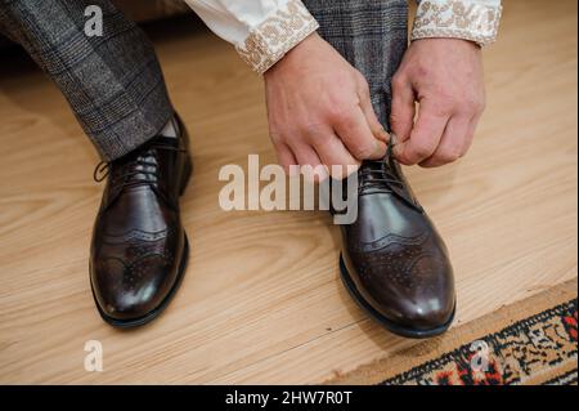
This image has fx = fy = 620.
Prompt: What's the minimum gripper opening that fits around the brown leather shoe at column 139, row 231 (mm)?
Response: Just about 104 mm.

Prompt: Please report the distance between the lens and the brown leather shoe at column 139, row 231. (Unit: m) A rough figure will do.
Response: Close to 0.70 m.

